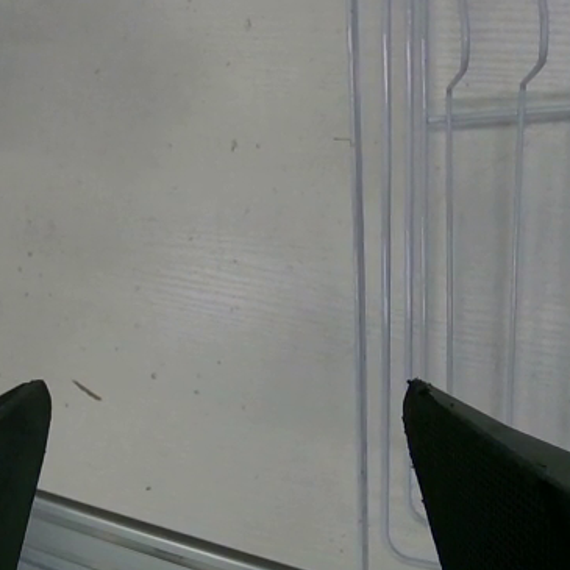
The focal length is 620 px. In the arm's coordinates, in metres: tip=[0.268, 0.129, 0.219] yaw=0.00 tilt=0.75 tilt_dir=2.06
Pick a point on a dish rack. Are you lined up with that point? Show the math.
Dish rack: pixel (361, 225)
Spot straight below the gripper: (381, 252)
Gap right in the image ≈ -0.012 m
Gap up in the image ≈ 0.014 m
Image right, in the arm's axes = (cos(yaw), sin(yaw)) = (cos(0.00), sin(0.00)) = (1.000, 0.000)
Image up, in the arm's axes = (-sin(yaw), cos(yaw)) = (0.000, 1.000)
Move = gap right × image right + gap up × image up = -0.012 × (1.000, 0.000) + 0.014 × (0.000, 1.000) = (-0.012, 0.014) m
Target = tip + move = (0.268, 0.129) + (-0.012, 0.014) = (0.256, 0.143) m
Length of the move = √((-0.012)² + 0.014²) = 0.018 m
Lined up (within 0.02 m)? 0.018 < 0.02, so yes
